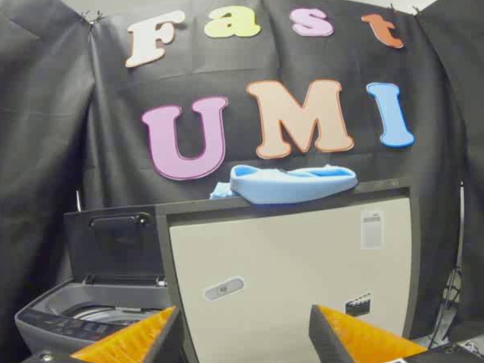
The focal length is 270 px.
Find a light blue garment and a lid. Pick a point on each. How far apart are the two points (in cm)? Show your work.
Light blue garment: pixel (267, 185), depth ~ 32.4 cm
Lid: pixel (112, 234), depth ~ 60.8 cm
Offset in the image plane ~ 39.2 cm
Depth offset = 60.8 - 32.4 = 28.4 cm
Total distance = sqrt(offset in the image plane**2 + depth offset**2) = sqrt(39.2**2 + 28.4**2) = 48.4 cm
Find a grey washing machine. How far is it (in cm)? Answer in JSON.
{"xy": [112, 295], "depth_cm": 56.6}
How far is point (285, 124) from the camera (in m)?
0.79
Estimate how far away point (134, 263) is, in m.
0.61
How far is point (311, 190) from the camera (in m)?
0.32
